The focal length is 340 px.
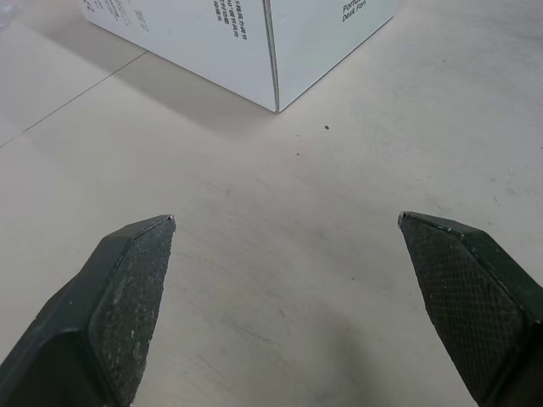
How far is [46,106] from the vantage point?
0.242m

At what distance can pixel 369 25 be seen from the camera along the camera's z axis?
0.767ft

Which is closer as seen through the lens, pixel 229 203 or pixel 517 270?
pixel 517 270

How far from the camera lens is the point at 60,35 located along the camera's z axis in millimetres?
308

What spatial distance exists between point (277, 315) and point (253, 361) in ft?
0.060

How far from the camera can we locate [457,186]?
15.2 centimetres

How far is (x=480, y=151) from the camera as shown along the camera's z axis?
16.3 cm

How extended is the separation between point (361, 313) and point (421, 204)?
0.059m

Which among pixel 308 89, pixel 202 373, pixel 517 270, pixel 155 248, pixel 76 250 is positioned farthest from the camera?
pixel 308 89

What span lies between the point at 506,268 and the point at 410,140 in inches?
4.69

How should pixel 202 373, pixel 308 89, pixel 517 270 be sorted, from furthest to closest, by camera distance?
pixel 308 89 > pixel 202 373 > pixel 517 270

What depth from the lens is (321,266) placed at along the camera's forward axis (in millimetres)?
137

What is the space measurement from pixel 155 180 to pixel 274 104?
0.080 m

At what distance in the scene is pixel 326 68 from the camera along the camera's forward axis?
21.4 cm

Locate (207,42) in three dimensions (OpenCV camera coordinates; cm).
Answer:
(-4.0, -9.7, 20.1)

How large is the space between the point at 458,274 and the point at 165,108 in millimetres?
201

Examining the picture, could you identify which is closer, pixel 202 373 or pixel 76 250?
pixel 202 373

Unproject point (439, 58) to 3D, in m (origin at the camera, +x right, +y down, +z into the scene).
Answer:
(0.108, -0.093, 0.214)

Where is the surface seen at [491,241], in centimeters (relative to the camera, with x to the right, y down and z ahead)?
(4.7, 0.8, 7.1)

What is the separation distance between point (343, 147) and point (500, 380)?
0.424 feet

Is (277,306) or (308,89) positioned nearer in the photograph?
(277,306)

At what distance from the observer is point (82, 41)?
0.971 feet

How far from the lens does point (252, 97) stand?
0.206m
